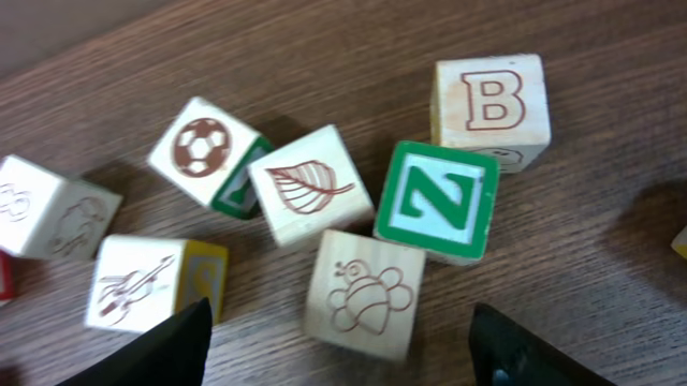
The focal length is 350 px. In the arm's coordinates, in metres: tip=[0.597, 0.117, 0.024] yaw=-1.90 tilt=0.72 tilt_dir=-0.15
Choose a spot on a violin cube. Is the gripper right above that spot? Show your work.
Violin cube: at (140, 281)
Where the gripper would land: (341, 318)
Offset right in the image ≈ -0.068 m
Offset up in the image ≈ 0.011 m
Image right, in the arm's axes = (cos(yaw), sin(yaw)) = (cos(-1.90), sin(-1.90)) = (-0.323, -0.946)
Image up, in the arm's axes = (-sin(yaw), cos(yaw)) = (0.946, -0.323)
Move = offset right × image right + offset up × image up = -0.068 × (-0.323, -0.946) + 0.011 × (0.946, -0.323) = (0.032, 0.061) m
Target = tip + move = (0.597, 0.117) + (0.032, 0.061) = (0.629, 0.178) m
Length of the move = √(0.032² + 0.061²) = 0.069 m
Lined up (within 0.02 m)? 0.069 ≥ 0.02, so no
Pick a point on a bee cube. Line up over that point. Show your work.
Bee cube: at (365, 292)
Where the gripper would land: (341, 318)
Offset right in the image ≈ 0.007 m
Offset up in the image ≈ 0.008 m
Image right, in the arm's axes = (cos(yaw), sin(yaw)) = (cos(-1.90), sin(-1.90)) = (-0.323, -0.946)
Image up, in the arm's axes = (-sin(yaw), cos(yaw)) = (0.946, -0.323)
Move = offset right × image right + offset up × image up = 0.007 × (-0.323, -0.946) + 0.008 × (0.946, -0.323) = (0.005, -0.009) m
Target = tip + move = (0.597, 0.117) + (0.005, -0.009) = (0.602, 0.108) m
Length of the move = √(0.005² + (-0.009)²) = 0.010 m
Lined up already (within 0.02 m)? 0.010 < 0.02, so yes
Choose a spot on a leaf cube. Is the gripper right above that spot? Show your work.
Leaf cube: at (311, 183)
Where the gripper would land: (341, 318)
Offset right in the image ≈ -0.010 m
Offset up in the image ≈ 0.041 m
Image right, in the arm's axes = (cos(yaw), sin(yaw)) = (cos(-1.90), sin(-1.90)) = (-0.323, -0.946)
Image up, in the arm's axes = (-sin(yaw), cos(yaw)) = (0.946, -0.323)
Move = offset right × image right + offset up × image up = -0.010 × (-0.323, -0.946) + 0.041 × (0.946, -0.323) = (0.042, -0.004) m
Target = tip + move = (0.597, 0.117) + (0.042, -0.004) = (0.639, 0.113) m
Length of the move = √(0.042² + (-0.004)²) = 0.042 m
Lined up (within 0.02 m)? 0.042 ≥ 0.02, so no
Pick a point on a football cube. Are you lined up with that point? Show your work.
Football cube: at (204, 150)
Where the gripper would land: (341, 318)
Offset right in the image ≈ -0.051 m
Offset up in the image ≈ 0.056 m
Image right, in the arm's axes = (cos(yaw), sin(yaw)) = (cos(-1.90), sin(-1.90)) = (-0.323, -0.946)
Image up, in the arm's axes = (-sin(yaw), cos(yaw)) = (0.946, -0.323)
Move = offset right × image right + offset up × image up = -0.051 × (-0.323, -0.946) + 0.056 × (0.946, -0.323) = (0.069, 0.030) m
Target = tip + move = (0.597, 0.117) + (0.069, 0.030) = (0.666, 0.147) m
Length of the move = √(0.069² + 0.030²) = 0.075 m
Lined up (within 0.02 m)? 0.075 ≥ 0.02, so no
